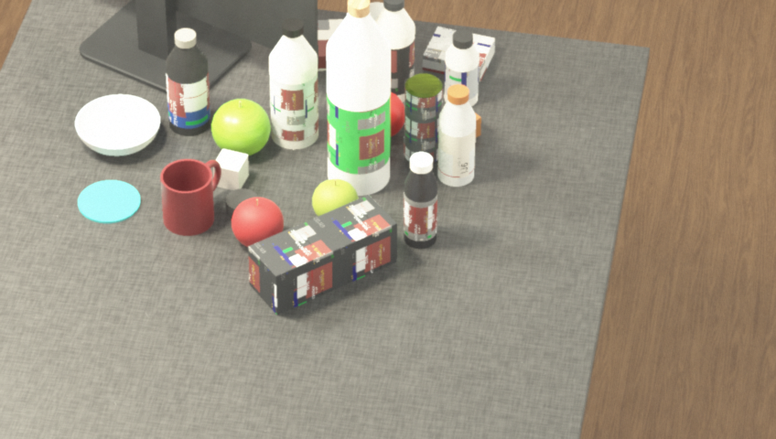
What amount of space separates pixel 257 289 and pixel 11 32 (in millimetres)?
1947

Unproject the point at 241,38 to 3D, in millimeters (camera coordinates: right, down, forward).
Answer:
(-221, -272, 4301)

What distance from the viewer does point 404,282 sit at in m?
3.920

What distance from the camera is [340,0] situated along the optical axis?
577.9 centimetres

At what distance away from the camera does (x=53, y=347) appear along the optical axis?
12.533 ft

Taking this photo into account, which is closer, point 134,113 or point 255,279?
point 255,279

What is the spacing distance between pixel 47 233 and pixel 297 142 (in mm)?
391

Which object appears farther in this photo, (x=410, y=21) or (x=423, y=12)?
(x=423, y=12)

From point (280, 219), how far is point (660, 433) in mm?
1182

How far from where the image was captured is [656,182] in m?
5.369

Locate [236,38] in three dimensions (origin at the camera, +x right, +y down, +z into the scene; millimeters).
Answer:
(-228, -272, 4301)

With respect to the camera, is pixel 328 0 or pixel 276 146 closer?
pixel 276 146

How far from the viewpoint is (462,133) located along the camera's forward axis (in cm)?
400.4

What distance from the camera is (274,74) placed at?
405.1cm

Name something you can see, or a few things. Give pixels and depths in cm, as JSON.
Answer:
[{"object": "mug", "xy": [188, 196], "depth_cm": 393.8}]

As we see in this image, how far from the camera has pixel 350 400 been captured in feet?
12.306

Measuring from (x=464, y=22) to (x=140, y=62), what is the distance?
61.77 inches

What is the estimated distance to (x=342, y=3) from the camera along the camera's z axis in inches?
227.26
